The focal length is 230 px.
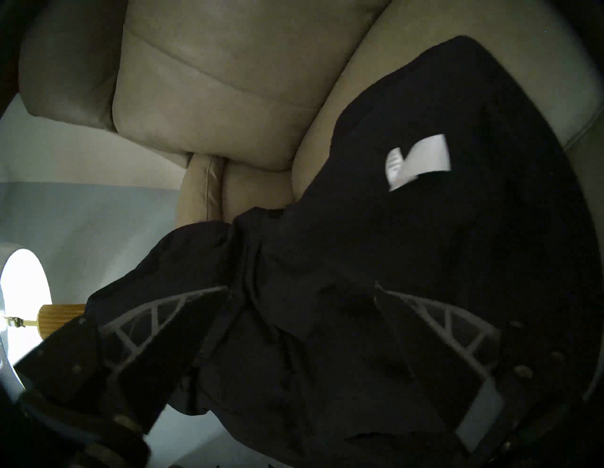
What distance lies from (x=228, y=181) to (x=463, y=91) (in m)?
0.386

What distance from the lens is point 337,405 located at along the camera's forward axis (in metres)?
0.174

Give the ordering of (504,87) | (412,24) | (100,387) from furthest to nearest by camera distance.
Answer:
(412,24), (504,87), (100,387)

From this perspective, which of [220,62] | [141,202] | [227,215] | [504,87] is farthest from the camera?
[141,202]

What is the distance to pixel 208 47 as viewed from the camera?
0.875 ft

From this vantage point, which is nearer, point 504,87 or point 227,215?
point 504,87

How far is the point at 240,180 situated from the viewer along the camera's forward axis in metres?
0.446

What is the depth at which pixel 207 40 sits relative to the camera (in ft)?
0.855

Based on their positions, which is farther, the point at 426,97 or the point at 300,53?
the point at 300,53

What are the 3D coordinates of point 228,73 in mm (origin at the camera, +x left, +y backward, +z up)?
(97, -297, 218)

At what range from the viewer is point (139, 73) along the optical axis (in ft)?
1.030

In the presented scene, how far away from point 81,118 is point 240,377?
56.0cm

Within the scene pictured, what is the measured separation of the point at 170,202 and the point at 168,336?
4.705ft

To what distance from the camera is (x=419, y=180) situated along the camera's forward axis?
0.158 metres

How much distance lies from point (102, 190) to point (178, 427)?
1237 mm

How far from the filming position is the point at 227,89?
1.037ft

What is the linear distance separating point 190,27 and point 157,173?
3.827 ft

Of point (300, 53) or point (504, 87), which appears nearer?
point (504, 87)

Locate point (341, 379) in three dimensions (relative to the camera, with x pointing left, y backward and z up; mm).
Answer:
(-36, -182, -126)

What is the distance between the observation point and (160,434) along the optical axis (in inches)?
28.32

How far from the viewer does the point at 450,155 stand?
0.146 meters

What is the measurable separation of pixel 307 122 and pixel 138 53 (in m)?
0.299

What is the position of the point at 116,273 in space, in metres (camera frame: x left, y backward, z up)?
(0.859, -0.980, -0.206)
